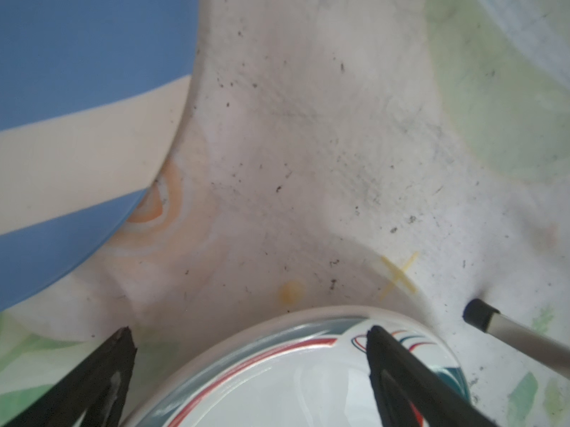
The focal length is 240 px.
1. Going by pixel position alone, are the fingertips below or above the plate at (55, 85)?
below
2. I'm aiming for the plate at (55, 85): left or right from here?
left
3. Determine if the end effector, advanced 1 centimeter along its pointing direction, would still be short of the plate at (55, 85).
yes
